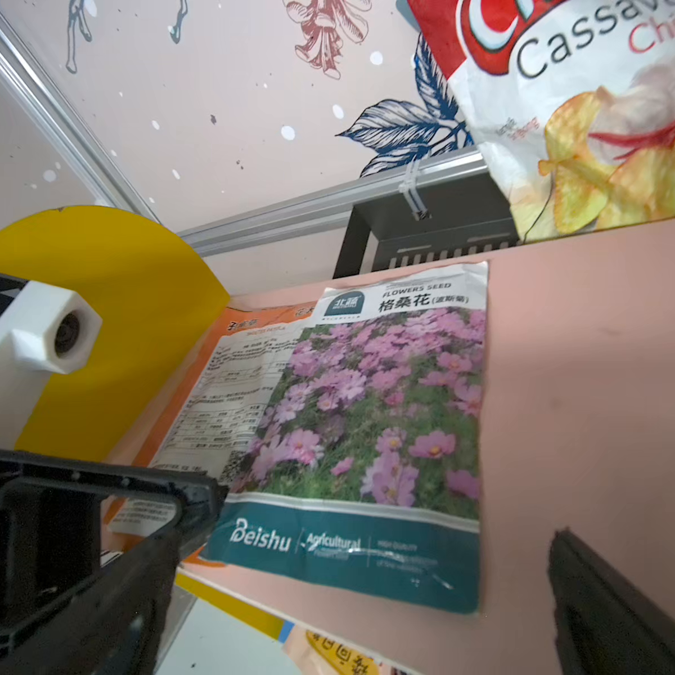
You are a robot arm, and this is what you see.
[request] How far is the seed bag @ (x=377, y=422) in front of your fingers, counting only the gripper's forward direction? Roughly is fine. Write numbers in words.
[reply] Seven centimetres.
